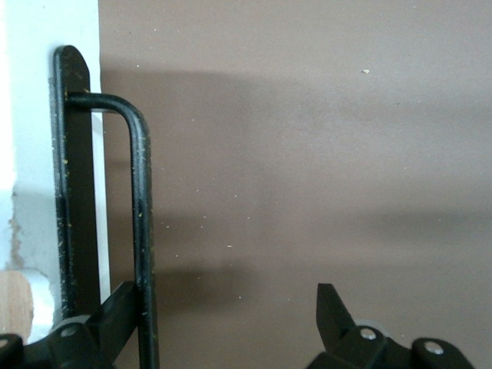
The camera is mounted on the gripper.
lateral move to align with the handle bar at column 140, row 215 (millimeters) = left by 37
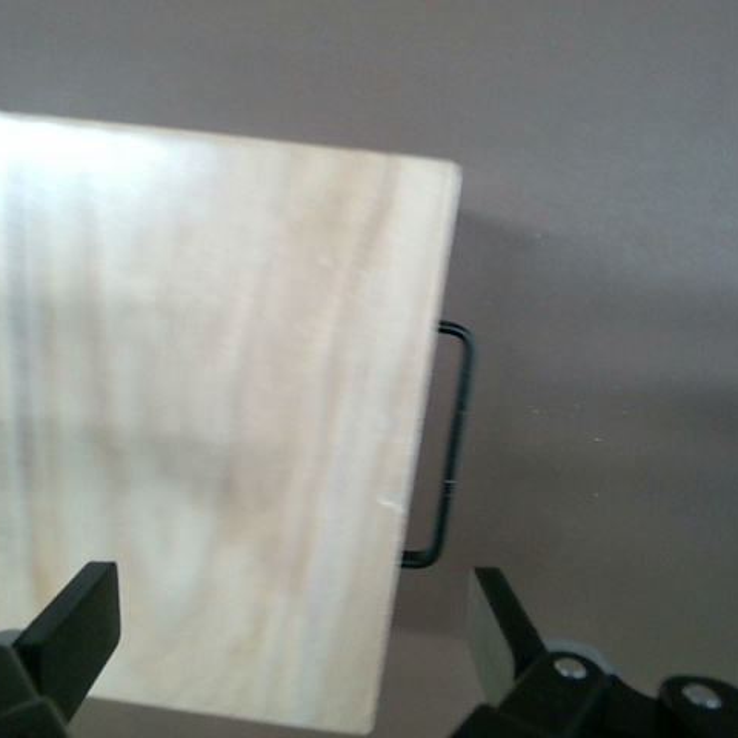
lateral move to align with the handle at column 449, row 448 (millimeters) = right by 115
